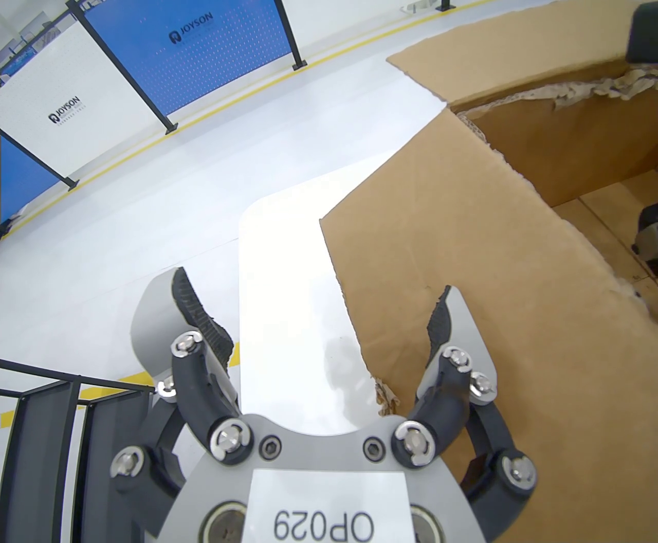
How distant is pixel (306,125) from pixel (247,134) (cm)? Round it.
The distance is about 50 centimeters.
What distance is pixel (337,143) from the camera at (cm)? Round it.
150 centimeters, roughly.
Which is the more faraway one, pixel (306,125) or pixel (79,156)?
It would be pixel (79,156).
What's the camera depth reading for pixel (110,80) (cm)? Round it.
197 centimeters or so.
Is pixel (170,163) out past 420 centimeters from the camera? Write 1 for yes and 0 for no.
0
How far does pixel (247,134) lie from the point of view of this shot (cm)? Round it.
Around 186 centimeters.
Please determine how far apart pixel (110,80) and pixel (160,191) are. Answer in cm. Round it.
Roughly 124 centimeters in a straight line.
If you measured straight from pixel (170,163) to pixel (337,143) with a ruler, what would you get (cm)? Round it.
Somewhere around 147 centimeters.
